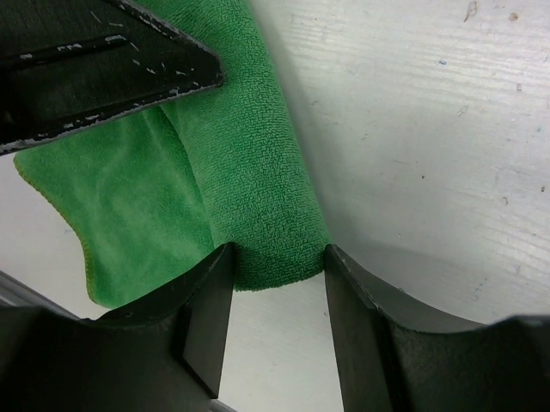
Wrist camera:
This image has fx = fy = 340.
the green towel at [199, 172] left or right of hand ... Left
